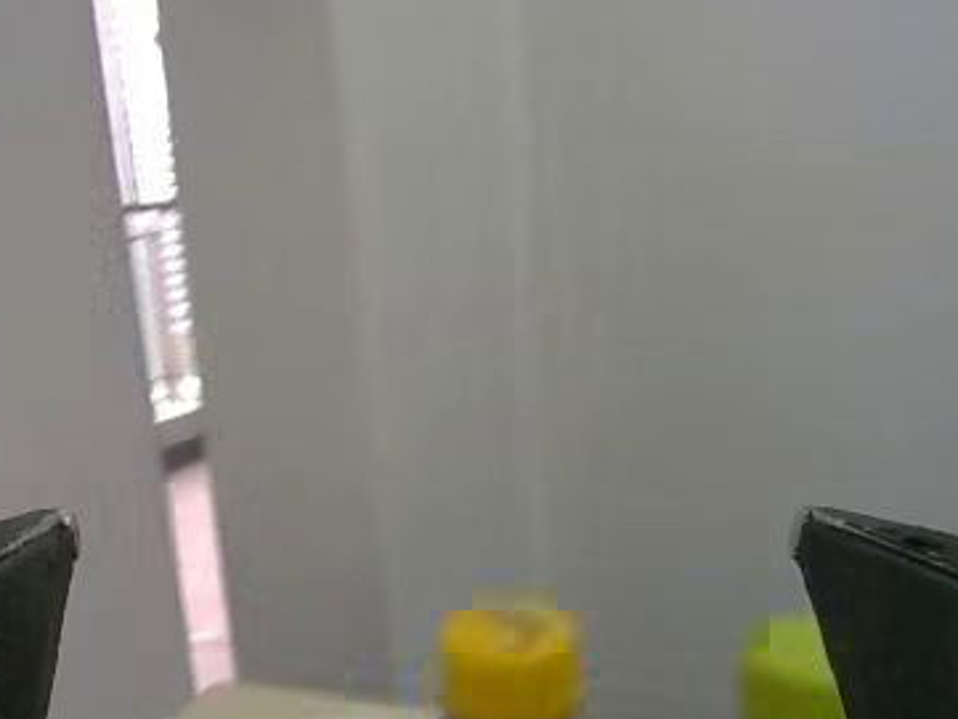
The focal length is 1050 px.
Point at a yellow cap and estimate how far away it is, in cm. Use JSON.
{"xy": [513, 651], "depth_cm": 20.9}
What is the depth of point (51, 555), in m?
0.09
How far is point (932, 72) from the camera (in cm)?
80.7
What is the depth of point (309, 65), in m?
0.89
